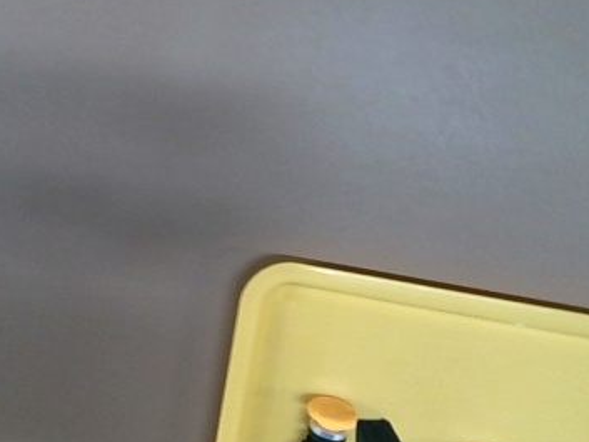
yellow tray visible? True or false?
True

